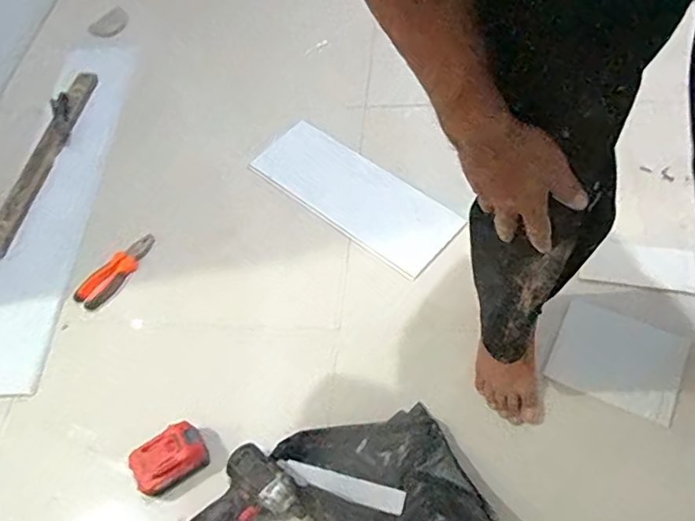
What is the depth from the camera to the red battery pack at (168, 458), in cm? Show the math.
Edge pixels: (134, 480), (202, 435)
Physical size across the line of sight ≈ 13.7 cm
Size in pixels = √((202 - 134)² + (480 - 435)²) = 82 px
Focal length ≈ 570 px
Depth = focal length × physical size / size in pixels = 570 × 13.7 / 82 = 95.2 cm
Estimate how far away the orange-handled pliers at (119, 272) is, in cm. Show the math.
Edge pixels: (78, 302), (154, 237)
Physical size across the line of sight ≈ 21.2 cm
Size in pixels = √((154 - 78)² + (302 - 237)²) = 100 px
Depth = focal length × physical size / size in pixels = 570 × 21.2 / 100 = 120.8 cm
